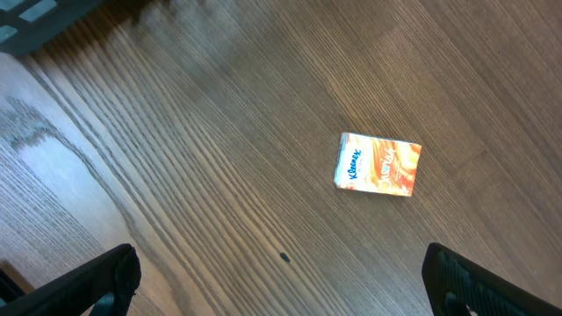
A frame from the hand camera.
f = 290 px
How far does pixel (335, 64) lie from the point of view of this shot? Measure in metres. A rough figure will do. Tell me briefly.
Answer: About 0.29 m.
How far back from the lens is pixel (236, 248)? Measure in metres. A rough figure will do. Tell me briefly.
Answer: Depth: 0.29 m.
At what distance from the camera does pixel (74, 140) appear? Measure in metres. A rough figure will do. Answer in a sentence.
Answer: The depth is 0.27 m.
